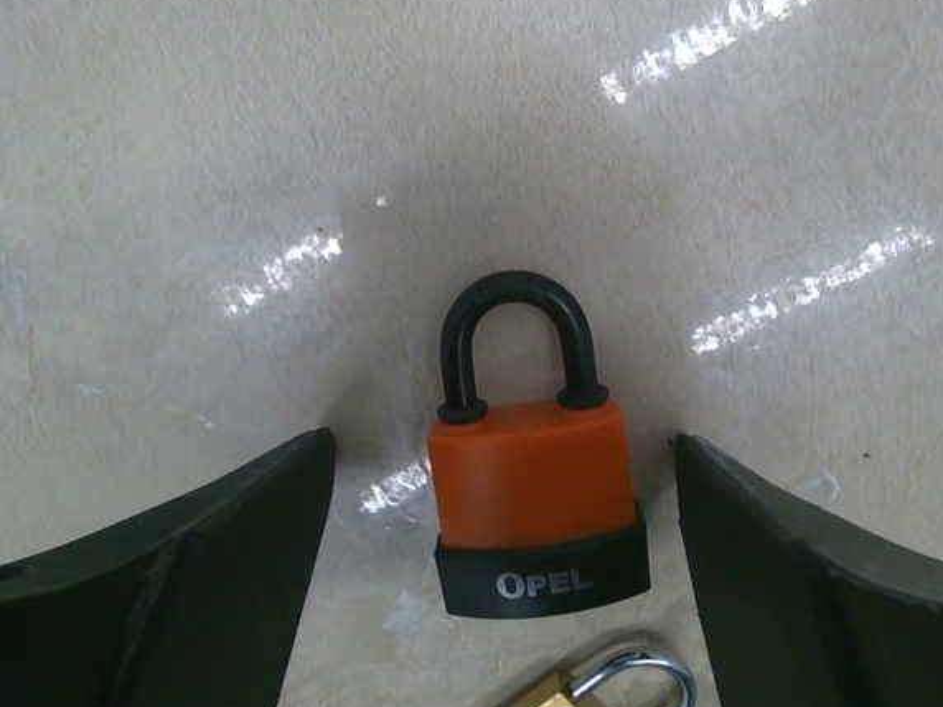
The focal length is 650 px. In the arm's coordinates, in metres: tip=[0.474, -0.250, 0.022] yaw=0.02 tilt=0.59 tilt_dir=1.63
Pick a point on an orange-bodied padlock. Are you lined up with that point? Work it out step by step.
Orange-bodied padlock: at (544, 538)
Where the gripper would land: (502, 442)
Error right in the picture: about 0.010 m
Error up in the picture: about -0.013 m
Picture right, in the arm's axes = (cos(yaw), sin(yaw)) = (cos(0.02), sin(0.02)) = (1.000, 0.020)
Picture up, in the arm's axes = (-sin(yaw), cos(yaw)) = (-0.020, 1.000)
Move = error right * picture right + error up * picture up = 0.010 * (1.000, 0.020) + (-0.013) * (-0.020, 1.000) = (0.010, -0.013) m
Goal = tip + move = (0.474, -0.250) + (0.010, -0.013) = (0.484, -0.263) m
Distance to move = sqrt(0.010^2 + (-0.013)^2) = 0.016 m
Lined up (within 0.02 m)? 0.016 < 0.02, so yes
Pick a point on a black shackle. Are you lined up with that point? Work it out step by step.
Black shackle: at (500, 289)
Where the gripper would land: (502, 442)
Error right in the picture: about 0.000 m
Error up in the picture: about 0.037 m
Picture right, in the arm's axes = (cos(yaw), sin(yaw)) = (cos(0.02), sin(0.02)) = (1.000, 0.020)
Picture up, in the arm's axes = (-sin(yaw), cos(yaw)) = (-0.020, 1.000)
Move = error right * picture right + error up * picture up = 0.000 * (1.000, 0.020) + 0.037 * (-0.020, 1.000) = (-0.001, 0.037) m
Goal = tip + move = (0.474, -0.250) + (-0.001, 0.037) = (0.473, -0.213) m
Distance to move = sqrt((-0.001)^2 + 0.037^2) = 0.037 m
Lined up (within 0.02 m)? 0.037 >= 0.02, so no
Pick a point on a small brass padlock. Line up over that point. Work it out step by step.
Small brass padlock: at (562, 701)
Where the gripper would land: (502, 442)
Error right in the picture: about 0.015 m
Error up in the picture: about -0.069 m
Picture right, in the arm's axes = (cos(yaw), sin(yaw)) = (cos(0.02), sin(0.02)) = (1.000, 0.020)
Picture up, in the arm's axes = (-sin(yaw), cos(yaw)) = (-0.020, 1.000)
Move = error right * picture right + error up * picture up = 0.015 * (1.000, 0.020) + (-0.069) * (-0.020, 1.000) = (0.016, -0.069) m
Goal = tip + move = (0.474, -0.250) + (0.016, -0.069) = (0.490, -0.319) m
Distance to move = sqrt(0.016^2 + (-0.069)^2) = 0.071 m
Lined up already (within 0.02 m)? 0.071 >= 0.02, so no
